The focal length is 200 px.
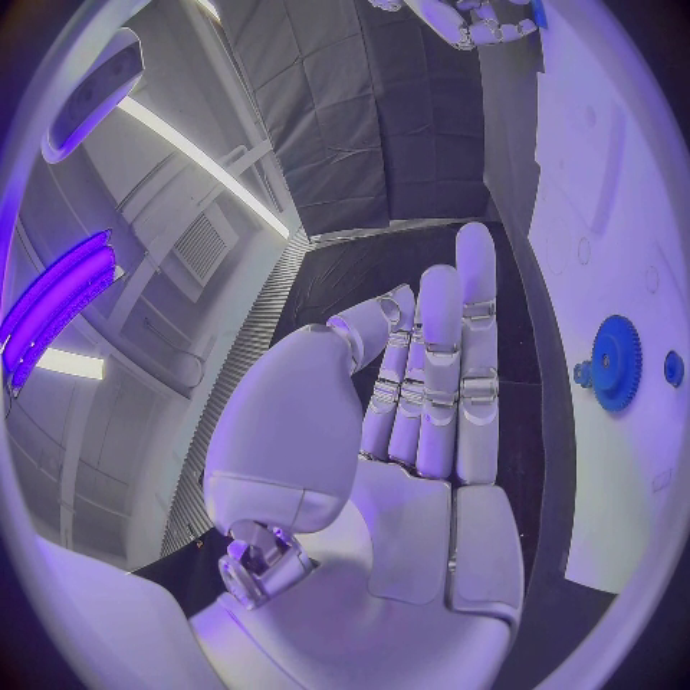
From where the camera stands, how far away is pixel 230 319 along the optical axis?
4.549 ft

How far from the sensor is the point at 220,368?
3.741ft

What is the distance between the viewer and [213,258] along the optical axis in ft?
4.999

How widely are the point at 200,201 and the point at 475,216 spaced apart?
2043 mm

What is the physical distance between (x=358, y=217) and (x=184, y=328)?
1.582 metres

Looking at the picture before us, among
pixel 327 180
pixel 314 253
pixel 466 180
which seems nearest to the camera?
pixel 466 180

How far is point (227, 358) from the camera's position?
1164 mm

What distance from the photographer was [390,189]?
98.1 cm

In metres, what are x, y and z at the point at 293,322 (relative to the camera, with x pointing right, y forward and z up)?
(-0.303, 1.069, 0.104)

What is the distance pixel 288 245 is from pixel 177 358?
1236 mm

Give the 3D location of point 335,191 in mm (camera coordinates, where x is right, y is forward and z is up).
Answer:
(-77, 1064, 758)

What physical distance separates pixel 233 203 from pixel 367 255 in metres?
1.604

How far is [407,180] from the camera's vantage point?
90.8 centimetres

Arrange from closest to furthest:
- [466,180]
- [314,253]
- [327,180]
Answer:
[466,180] → [327,180] → [314,253]

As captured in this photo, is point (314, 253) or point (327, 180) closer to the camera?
point (327, 180)

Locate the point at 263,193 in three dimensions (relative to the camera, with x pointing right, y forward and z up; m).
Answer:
(-1.005, 1.945, 1.455)

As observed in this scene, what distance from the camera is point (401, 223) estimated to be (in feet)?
3.765

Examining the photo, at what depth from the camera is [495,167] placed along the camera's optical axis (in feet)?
1.076

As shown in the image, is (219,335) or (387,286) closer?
(387,286)

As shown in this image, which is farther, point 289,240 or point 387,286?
point 289,240

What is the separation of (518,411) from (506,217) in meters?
0.537

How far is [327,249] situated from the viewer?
1.310 metres

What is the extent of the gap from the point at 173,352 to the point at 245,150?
5.861ft
